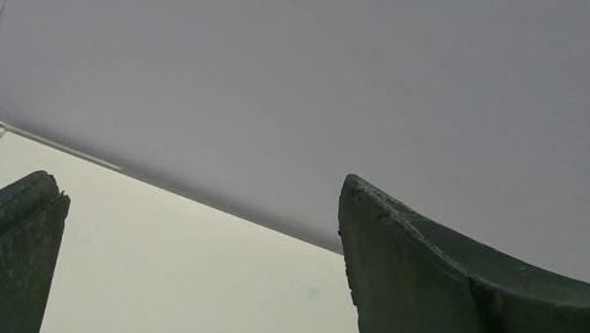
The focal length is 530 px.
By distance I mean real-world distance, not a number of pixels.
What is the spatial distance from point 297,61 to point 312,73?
2.1 cm

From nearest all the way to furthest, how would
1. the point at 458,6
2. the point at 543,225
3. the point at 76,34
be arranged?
the point at 458,6 → the point at 76,34 → the point at 543,225

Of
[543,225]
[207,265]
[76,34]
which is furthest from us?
[543,225]

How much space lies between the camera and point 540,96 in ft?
1.858

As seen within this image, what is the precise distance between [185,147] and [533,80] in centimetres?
38.8

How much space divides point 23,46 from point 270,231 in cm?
38.9

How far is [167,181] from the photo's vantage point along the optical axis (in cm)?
69.3

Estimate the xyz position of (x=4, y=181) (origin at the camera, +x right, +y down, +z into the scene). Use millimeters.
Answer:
(-344, 19, 583)

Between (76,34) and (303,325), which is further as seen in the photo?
(303,325)

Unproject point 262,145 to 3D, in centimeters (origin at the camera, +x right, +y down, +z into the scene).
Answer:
(-4.2, -2.6, 63.7)

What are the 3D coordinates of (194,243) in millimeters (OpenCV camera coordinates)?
(-125, 94, 645)

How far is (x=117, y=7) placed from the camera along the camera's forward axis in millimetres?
531

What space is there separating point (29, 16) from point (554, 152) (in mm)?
595

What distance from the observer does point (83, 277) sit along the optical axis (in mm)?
546

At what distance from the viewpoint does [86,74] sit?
1.937ft

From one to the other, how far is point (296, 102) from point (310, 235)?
0.711 feet

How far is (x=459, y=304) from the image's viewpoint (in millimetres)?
79

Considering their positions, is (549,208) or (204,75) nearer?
(204,75)

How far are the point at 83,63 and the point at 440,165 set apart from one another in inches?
16.93

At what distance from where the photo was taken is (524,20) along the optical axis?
51.3cm

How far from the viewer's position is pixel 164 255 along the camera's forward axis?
61.2cm

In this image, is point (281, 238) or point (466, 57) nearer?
point (466, 57)

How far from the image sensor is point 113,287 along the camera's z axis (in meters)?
0.555
